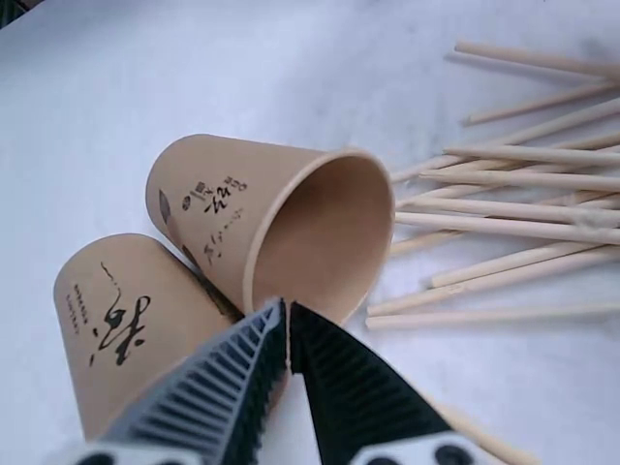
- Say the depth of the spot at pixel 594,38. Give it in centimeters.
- about 19.9 centimeters
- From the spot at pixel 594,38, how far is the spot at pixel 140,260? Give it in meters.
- about 0.221 meters
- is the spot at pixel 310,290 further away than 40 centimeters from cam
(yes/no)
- no
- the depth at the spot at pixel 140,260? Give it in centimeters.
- about 17.2 centimeters
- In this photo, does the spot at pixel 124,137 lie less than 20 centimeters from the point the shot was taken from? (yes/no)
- no
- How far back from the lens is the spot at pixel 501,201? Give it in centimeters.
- about 18.8 centimeters
